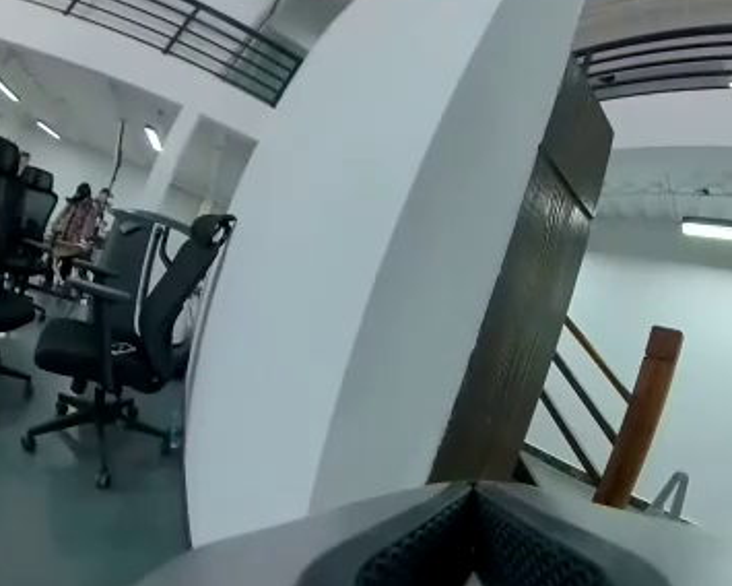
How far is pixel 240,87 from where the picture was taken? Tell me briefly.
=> From where the picture was taken, pixel 240,87 is about 3.542 metres away.
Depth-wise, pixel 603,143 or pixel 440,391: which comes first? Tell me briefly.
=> Of pixel 440,391 and pixel 603,143, the one nearer the lens is pixel 440,391.
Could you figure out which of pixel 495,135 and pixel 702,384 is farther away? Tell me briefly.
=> Of the two, pixel 495,135 and pixel 702,384, the farther is pixel 702,384.
